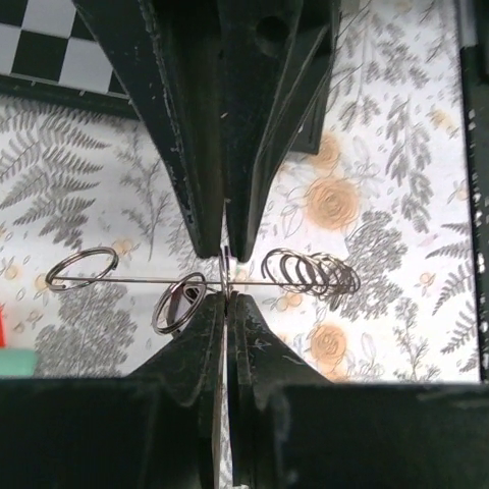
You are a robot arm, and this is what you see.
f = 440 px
fingertips → the chessboard at 3,46: 0.289 m
